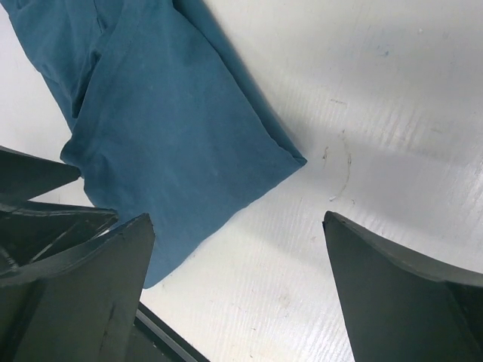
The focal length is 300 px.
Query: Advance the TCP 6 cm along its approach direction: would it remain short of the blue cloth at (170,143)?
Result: yes
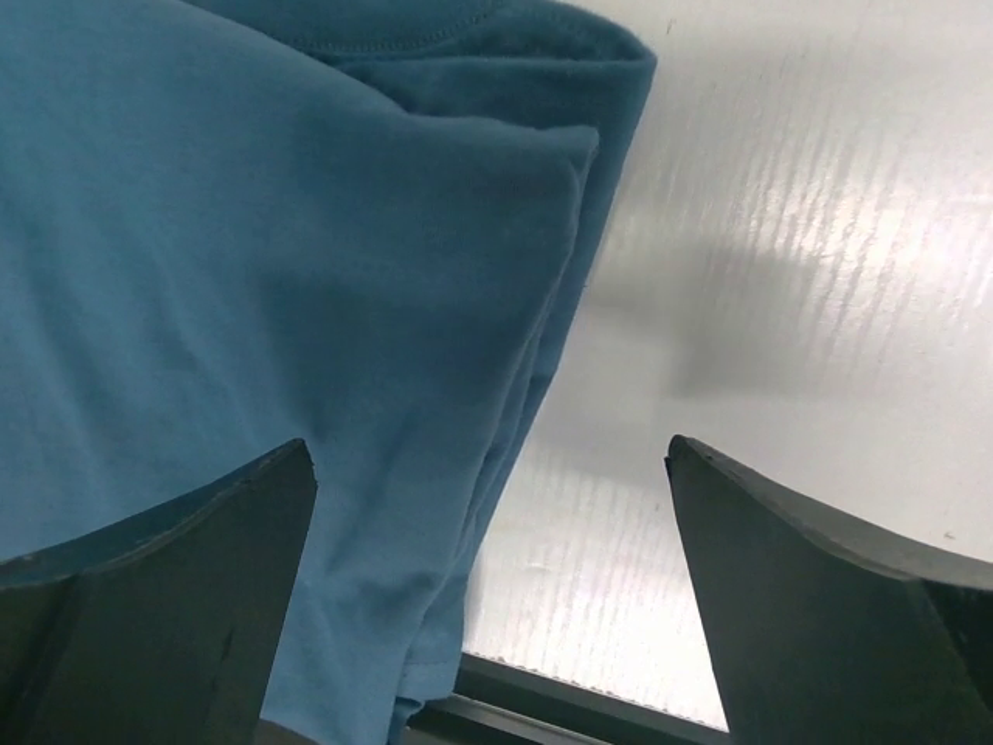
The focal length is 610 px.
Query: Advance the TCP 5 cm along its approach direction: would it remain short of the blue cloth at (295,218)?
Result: yes
